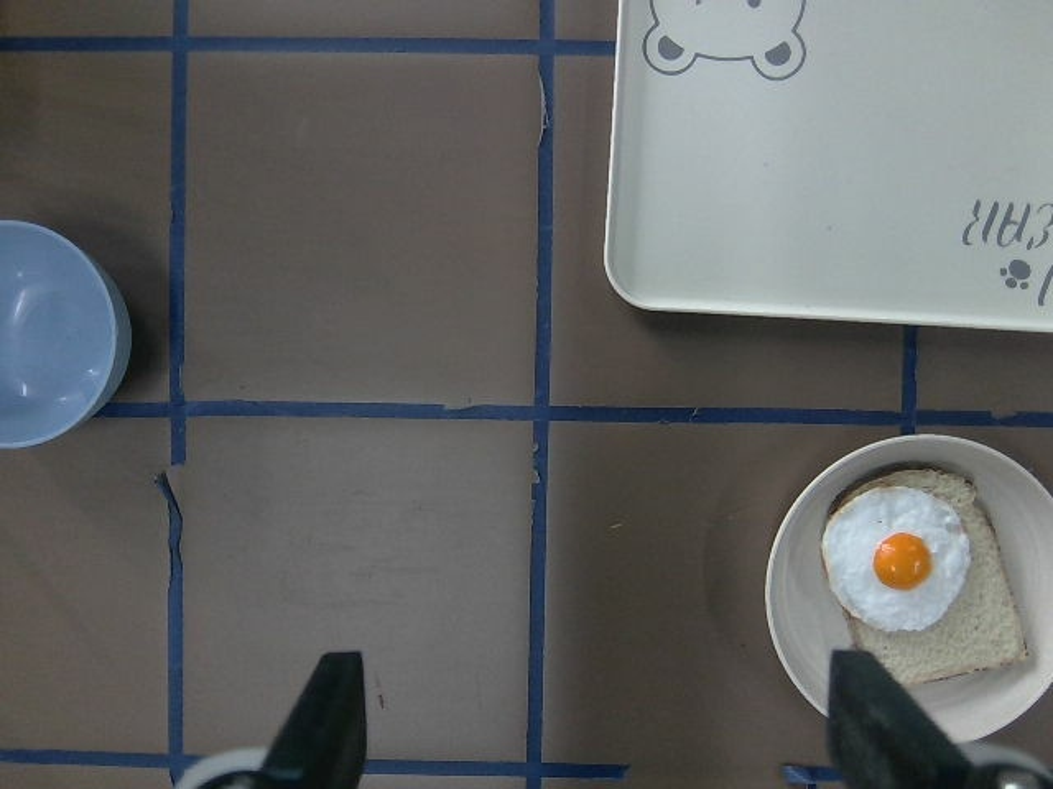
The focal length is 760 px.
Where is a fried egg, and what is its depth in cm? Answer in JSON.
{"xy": [897, 541], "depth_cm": 47.3}
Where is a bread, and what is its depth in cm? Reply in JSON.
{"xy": [978, 636], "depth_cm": 48.3}
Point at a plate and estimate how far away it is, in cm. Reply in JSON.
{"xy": [971, 705], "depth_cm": 48.7}
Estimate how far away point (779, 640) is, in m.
0.479
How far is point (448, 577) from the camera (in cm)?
50.7
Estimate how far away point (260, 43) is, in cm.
49.9
